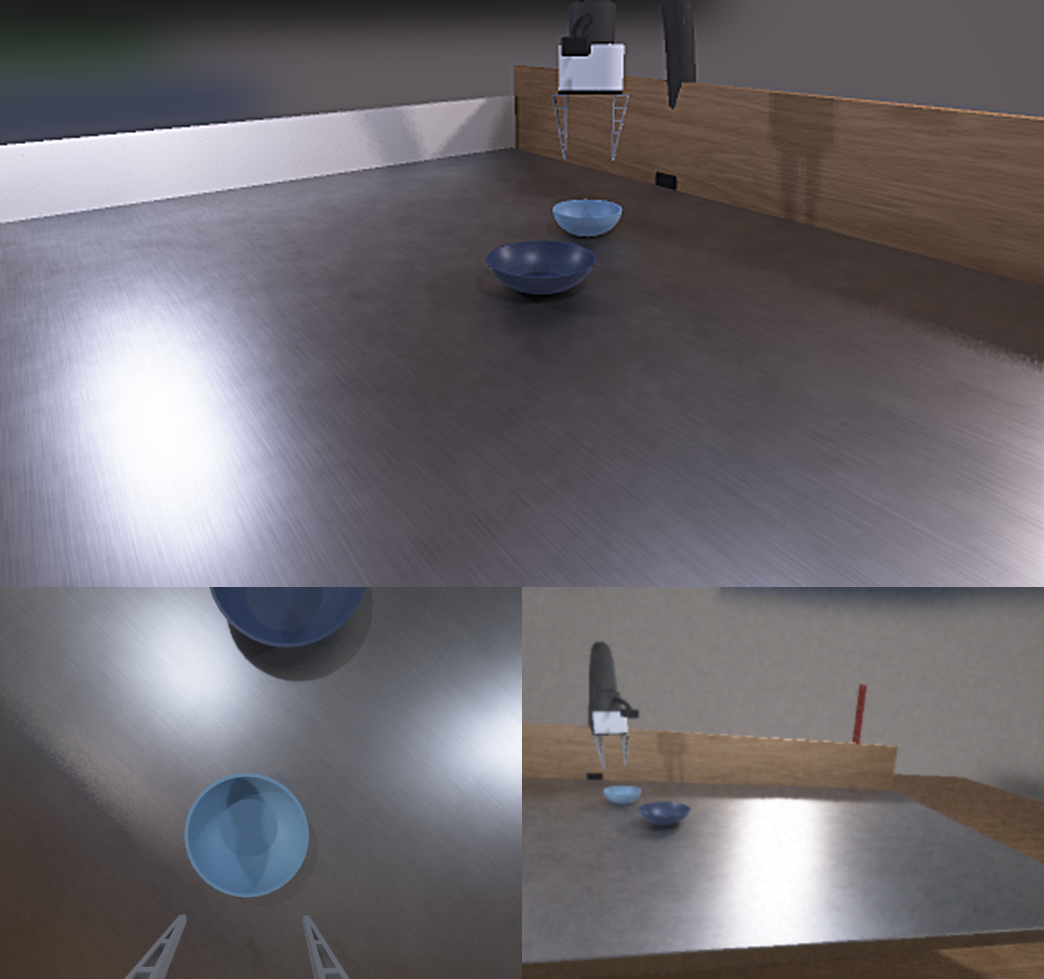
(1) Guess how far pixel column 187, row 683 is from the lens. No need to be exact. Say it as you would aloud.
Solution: Two hundred fifty-nine millimetres.
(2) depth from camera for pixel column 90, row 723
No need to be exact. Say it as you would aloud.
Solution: Two hundred sixty-one millimetres.
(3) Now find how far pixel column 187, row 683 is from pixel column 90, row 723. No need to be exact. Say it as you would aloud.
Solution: One hundred four millimetres.
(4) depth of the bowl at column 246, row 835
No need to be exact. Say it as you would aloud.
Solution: Two hundred fifty-eight millimetres.
